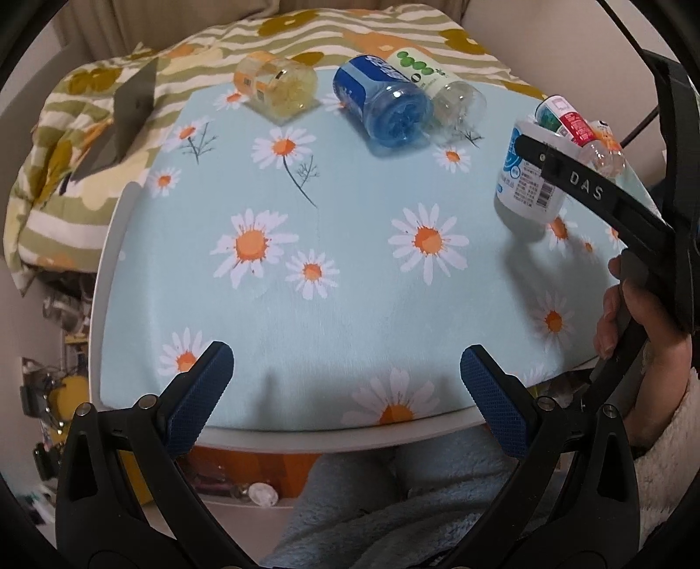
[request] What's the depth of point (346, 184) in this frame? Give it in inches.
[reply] Point (346, 184) sits about 8.5 in away.
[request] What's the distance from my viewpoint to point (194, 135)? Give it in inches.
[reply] Around 9.4 in.
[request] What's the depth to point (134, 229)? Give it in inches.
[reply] It's about 7.0 in away.
